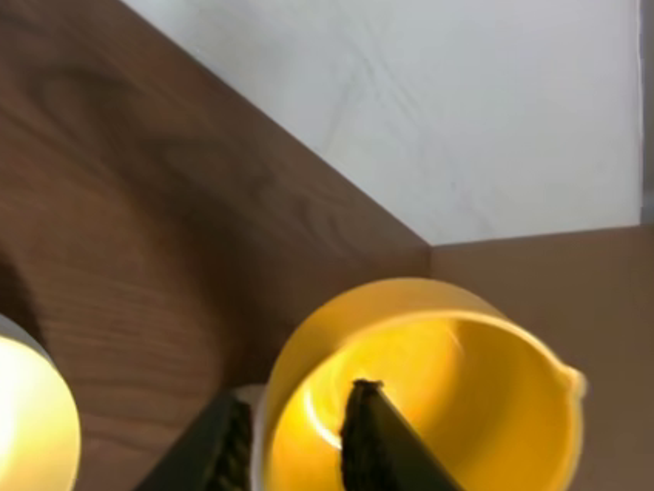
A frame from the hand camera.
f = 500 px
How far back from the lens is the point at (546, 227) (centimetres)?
I'd say 89.7 centimetres.
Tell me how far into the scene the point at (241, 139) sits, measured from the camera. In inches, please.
Somewhere near 20.4 inches.
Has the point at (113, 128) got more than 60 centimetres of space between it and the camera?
no
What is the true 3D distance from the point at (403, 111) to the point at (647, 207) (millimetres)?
About 496 millimetres apart.
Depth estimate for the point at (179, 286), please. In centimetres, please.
Maybe 42.8 centimetres.
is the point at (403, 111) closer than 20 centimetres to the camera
no
